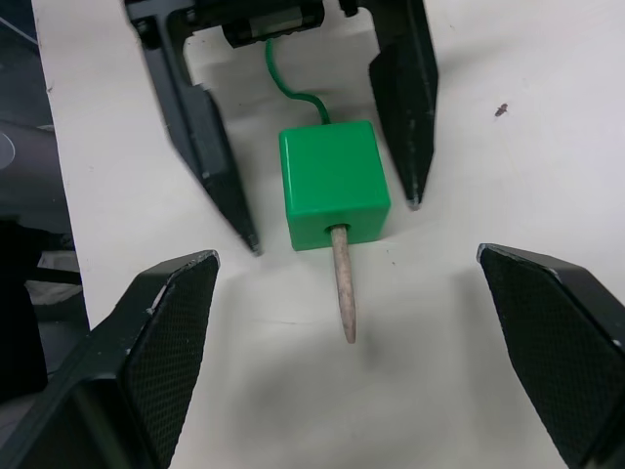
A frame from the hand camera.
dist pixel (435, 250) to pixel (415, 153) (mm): 32
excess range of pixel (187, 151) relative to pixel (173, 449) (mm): 36
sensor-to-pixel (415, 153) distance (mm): 119
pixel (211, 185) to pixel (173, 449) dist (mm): 66
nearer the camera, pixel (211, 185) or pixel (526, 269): pixel (526, 269)
